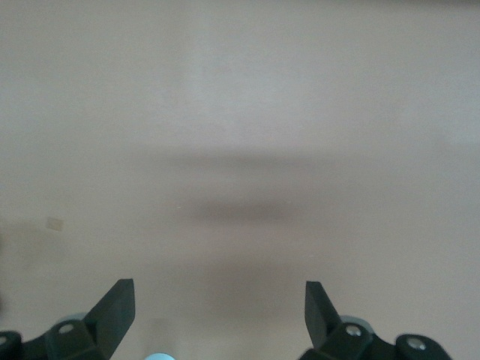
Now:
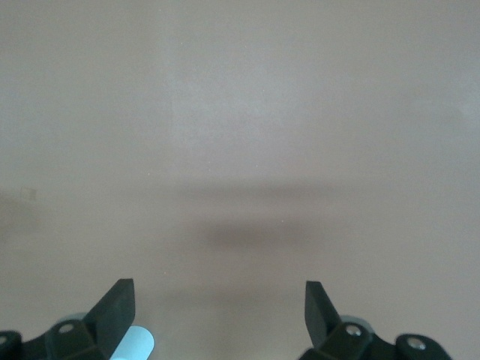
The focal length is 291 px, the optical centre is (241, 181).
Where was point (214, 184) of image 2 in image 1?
[246, 218]
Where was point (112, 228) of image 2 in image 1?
[141, 260]
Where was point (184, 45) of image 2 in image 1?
[221, 77]
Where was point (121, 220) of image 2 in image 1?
[150, 252]
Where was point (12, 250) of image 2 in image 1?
[38, 279]
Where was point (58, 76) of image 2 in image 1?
[88, 106]
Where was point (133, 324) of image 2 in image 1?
[160, 352]
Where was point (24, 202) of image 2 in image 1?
[51, 233]
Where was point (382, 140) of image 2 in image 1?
[418, 178]
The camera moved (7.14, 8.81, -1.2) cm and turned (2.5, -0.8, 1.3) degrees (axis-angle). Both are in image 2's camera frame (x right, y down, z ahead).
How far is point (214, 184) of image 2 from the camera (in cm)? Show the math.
In image 1: (246, 218)
Lens distortion: small
Without the rotation = (246, 218) rotated by (-2.5, 0.8, -1.3) degrees = (251, 231)
Shift in y = 231 - 184 = 47 px
Pixels from centre = 231 - 181 = 50 px
Depth = (focal length · move down - pixels from centre · move ahead) / shift = (291 · 8.81 - 50 · (-1.2)) / 47 = (2563.71 - (-60)) / 47 = 2623.71 / 47 = 55.8 cm
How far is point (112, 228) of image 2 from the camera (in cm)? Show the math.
In image 1: (141, 260)
Lens distortion: small
Without the rotation = (141, 260) rotated by (-2.5, 0.8, -1.3) degrees = (146, 276)
Shift in y = 276 - 228 = 48 px
Pixels from centre = 276 - 181 = 95 px
Depth = (focal length · move down - pixels from centre · move ahead) / shift = (291 · 8.81 - 95 · (-1.2)) / 48 = (2563.71 - (-114)) / 48 = 2677.71 / 48 = 55.8 cm
